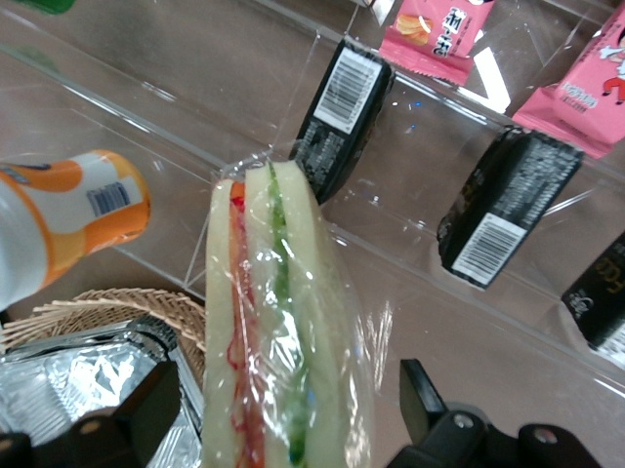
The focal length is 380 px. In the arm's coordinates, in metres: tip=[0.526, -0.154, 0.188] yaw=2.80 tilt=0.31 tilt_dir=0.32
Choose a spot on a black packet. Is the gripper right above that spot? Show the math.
Black packet: at (525, 168)
Spot straight below the gripper: (293, 363)
Error right in the image ≈ 0.091 m
Error up in the image ≈ 0.074 m
Image right, in the arm's axes = (cos(yaw), sin(yaw)) = (cos(2.80), sin(2.80)) = (-0.942, 0.335)
Image up, in the arm's axes = (-sin(yaw), cos(yaw)) = (-0.335, -0.942)
Move = error right × image right + error up × image up = 0.091 × (-0.942, 0.335) + 0.074 × (-0.335, -0.942) = (-0.111, -0.039) m
Goal = tip + move = (0.526, -0.154) + (-0.111, -0.039) = (0.415, -0.193) m
Length of the move = √((-0.111)² + (-0.039)²) = 0.118 m
Lined up (within 0.02 m)? 0.118 ≥ 0.02, so no
